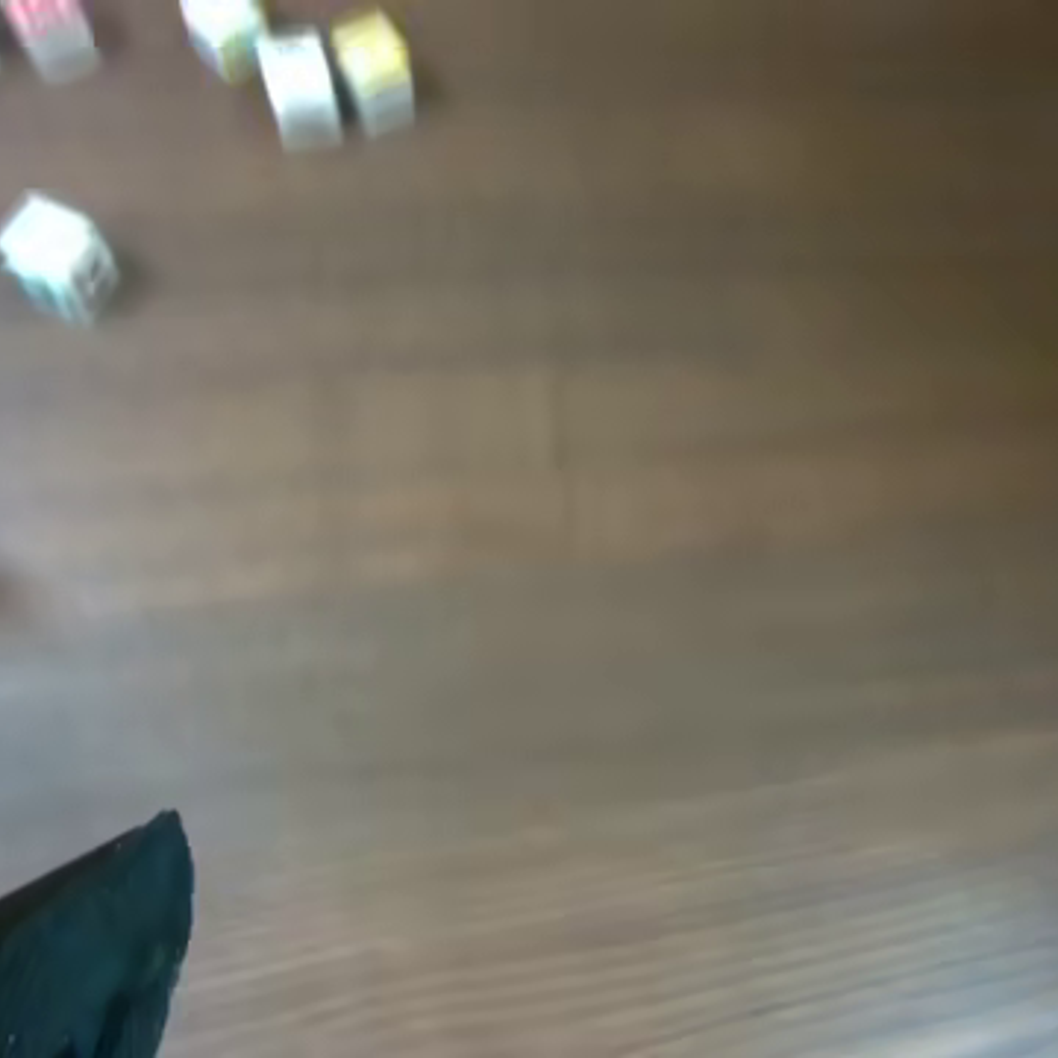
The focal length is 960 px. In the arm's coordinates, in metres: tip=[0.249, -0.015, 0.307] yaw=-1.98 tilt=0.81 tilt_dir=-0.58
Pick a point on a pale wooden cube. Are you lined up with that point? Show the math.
Pale wooden cube: at (54, 251)
Going straight down, the gripper lands at: (511, 886)
Offset right in the image ≈ -0.220 m
Offset up in the image ≈ 0.261 m
Image right, in the arm's axes = (cos(yaw), sin(yaw)) = (cos(-1.98), sin(-1.98)) = (-0.398, -0.917)
Image up, in the arm's axes = (-sin(yaw), cos(yaw)) = (0.917, -0.398)
Move = offset right * image right + offset up * image up = -0.220 * (-0.398, -0.917) + 0.261 * (0.917, -0.398) = (0.327, 0.098) m
Target = tip + move = (0.249, -0.015) + (0.327, 0.098) = (0.576, 0.083) m
Length of the move = sqrt(0.327^2 + 0.098^2) = 0.341 m
Lined up (within 0.02 m)? 0.341 >= 0.02, so no
